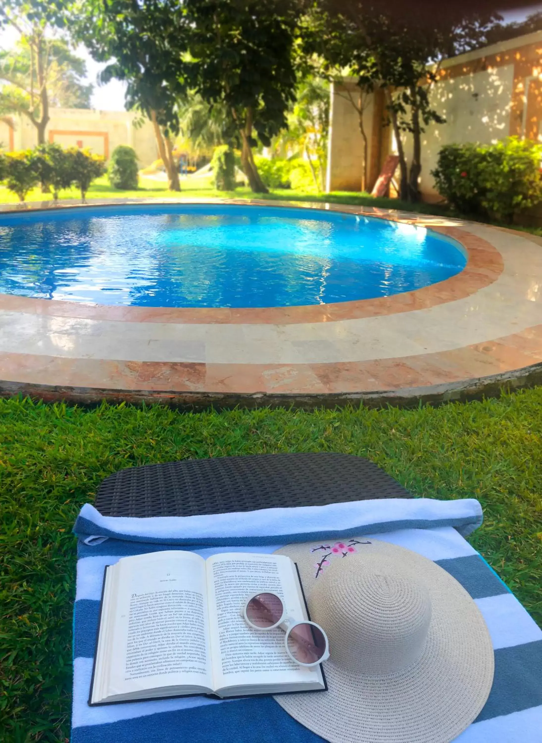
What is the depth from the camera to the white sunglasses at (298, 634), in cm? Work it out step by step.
Opposite edges: (248, 599), (326, 659)
Actual size across the line of sight: about 20.1 cm
Size in pixels = sqrt((326 - 248)^2 + (659 - 599)^2) = 98 px
Focal length: about 590 px
Distance from the camera = focal length * actual size / size in pixels = 590 * 20.1 / 98 = 121.0 cm
